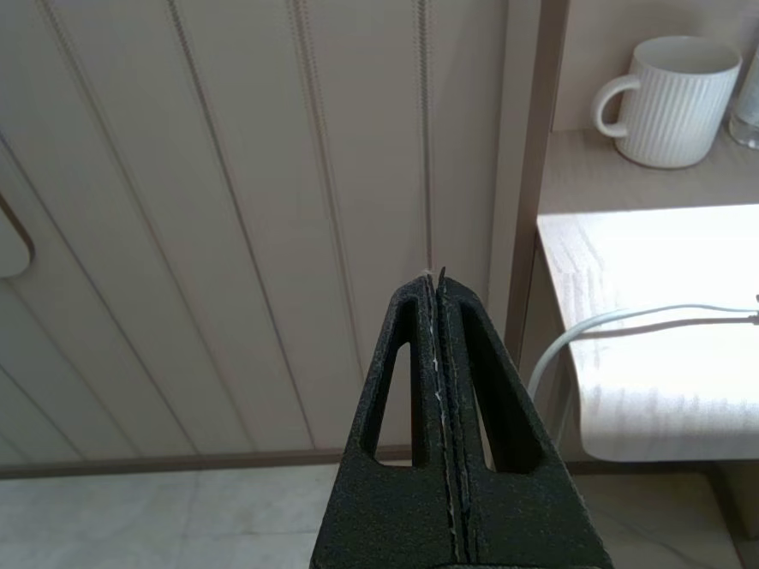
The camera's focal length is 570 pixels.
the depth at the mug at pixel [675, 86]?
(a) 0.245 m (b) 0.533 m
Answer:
(b) 0.533 m
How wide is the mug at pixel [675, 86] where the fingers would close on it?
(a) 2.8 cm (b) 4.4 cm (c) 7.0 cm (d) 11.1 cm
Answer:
(d) 11.1 cm
